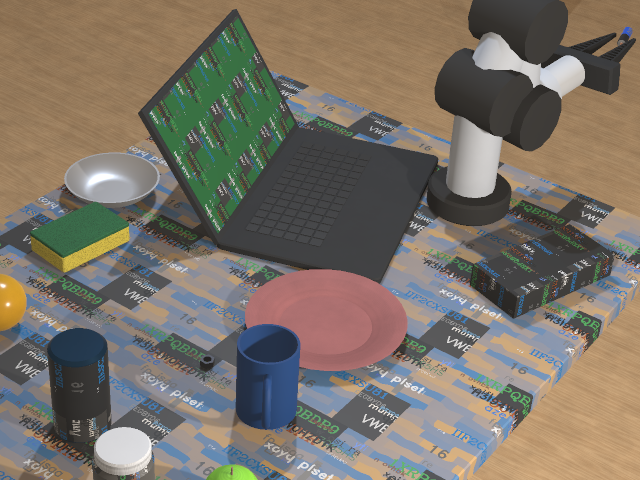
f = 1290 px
The distance between the camera and the plate at (x=332, y=317) comes out to 5.5 feet.
Along the camera's viewing axis, the spot at pixel (x=138, y=147) is 6.6 feet out.
When the jar at (x=123, y=456) and the sponge at (x=79, y=236) are compared by distance to the camera, the closer is the jar.
In the real scene, the laptop at (x=278, y=166) and the plate at (x=332, y=317) are separated by 1.2 feet, point to point.
The laptop at (x=278, y=166) has a depth from the camera of 6.4 feet.
